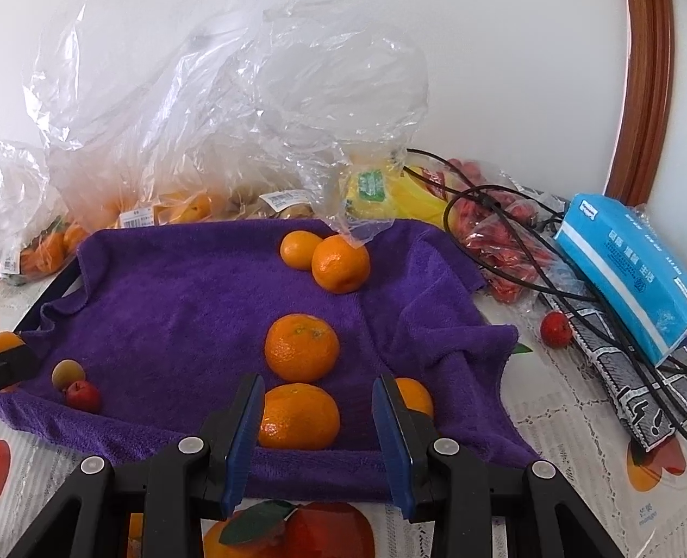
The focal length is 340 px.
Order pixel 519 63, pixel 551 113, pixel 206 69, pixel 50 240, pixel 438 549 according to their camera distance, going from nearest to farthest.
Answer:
pixel 438 549
pixel 206 69
pixel 50 240
pixel 519 63
pixel 551 113

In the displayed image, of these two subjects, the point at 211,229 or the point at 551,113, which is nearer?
the point at 211,229

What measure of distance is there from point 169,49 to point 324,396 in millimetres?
285

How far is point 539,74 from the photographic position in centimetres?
31.3

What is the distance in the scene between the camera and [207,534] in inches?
4.63

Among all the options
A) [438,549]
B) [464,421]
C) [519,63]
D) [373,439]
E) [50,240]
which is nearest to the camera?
[438,549]

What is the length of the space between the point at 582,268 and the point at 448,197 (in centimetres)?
14.6

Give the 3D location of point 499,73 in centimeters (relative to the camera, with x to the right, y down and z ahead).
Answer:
(19.3, -25.1, 31.9)

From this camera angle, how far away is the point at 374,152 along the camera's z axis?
25.0 cm

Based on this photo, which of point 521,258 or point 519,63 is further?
point 519,63

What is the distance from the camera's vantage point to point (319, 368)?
7.09 inches

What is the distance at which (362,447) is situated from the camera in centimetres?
15.9

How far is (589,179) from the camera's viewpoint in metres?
0.403

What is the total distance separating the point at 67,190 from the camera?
215mm

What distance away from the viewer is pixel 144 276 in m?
0.276

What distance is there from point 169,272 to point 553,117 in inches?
19.62

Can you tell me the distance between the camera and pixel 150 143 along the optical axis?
0.236 meters

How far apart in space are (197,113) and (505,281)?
27.6 cm

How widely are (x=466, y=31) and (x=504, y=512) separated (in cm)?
42.3

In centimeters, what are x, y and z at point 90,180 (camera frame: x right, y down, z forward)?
(-22.8, -9.5, 23.3)

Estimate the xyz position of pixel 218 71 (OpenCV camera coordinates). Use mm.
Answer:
(-84, -147, 191)

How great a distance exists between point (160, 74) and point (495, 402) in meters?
0.315

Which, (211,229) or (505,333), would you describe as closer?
(505,333)
